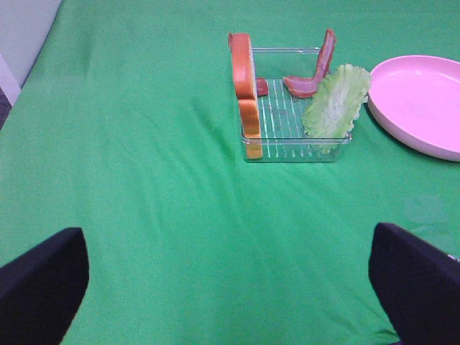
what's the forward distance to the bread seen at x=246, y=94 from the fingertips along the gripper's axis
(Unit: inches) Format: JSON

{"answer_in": 11}

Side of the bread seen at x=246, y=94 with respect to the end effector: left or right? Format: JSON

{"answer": "right"}

